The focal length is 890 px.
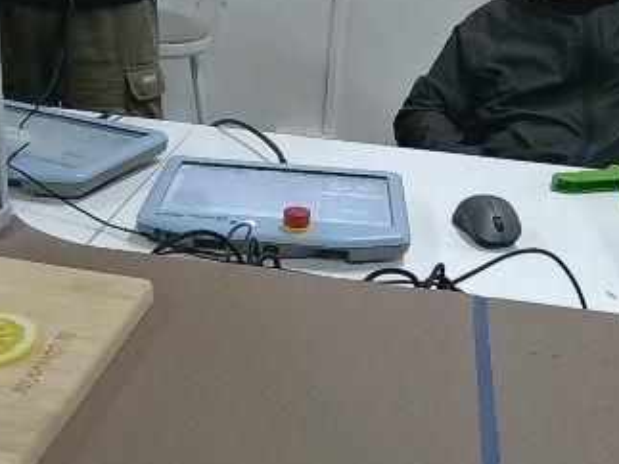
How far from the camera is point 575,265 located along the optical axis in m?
1.002

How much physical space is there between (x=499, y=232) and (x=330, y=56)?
1.638 m

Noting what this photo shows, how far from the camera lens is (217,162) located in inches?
44.56

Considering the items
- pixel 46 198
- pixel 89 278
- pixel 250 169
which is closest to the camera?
pixel 89 278

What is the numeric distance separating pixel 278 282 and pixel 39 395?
9.08 inches

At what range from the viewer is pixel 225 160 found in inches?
44.91

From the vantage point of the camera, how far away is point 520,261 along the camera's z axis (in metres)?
1.000

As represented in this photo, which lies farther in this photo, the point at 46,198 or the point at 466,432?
the point at 46,198

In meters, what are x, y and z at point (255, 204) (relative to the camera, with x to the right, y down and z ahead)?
(-0.062, -0.032, 1.020)

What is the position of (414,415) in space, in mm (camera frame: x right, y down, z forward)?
(63, 109, 524)

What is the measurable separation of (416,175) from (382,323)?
0.637m

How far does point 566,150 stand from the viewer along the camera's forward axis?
155.8cm

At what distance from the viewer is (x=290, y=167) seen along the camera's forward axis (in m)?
1.127

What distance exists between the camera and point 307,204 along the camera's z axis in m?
1.031

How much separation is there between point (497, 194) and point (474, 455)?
2.416ft

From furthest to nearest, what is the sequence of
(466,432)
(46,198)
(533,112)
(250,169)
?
(533,112), (250,169), (46,198), (466,432)

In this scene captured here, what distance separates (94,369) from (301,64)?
7.093ft

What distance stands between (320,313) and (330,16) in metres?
2.022

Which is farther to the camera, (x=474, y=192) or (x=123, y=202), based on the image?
(x=474, y=192)

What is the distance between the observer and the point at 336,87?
8.548 feet

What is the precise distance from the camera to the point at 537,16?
1684 millimetres

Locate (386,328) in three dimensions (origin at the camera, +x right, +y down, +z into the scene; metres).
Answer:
(0.053, 0.068, 0.616)

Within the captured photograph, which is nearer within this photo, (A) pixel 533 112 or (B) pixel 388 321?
(B) pixel 388 321
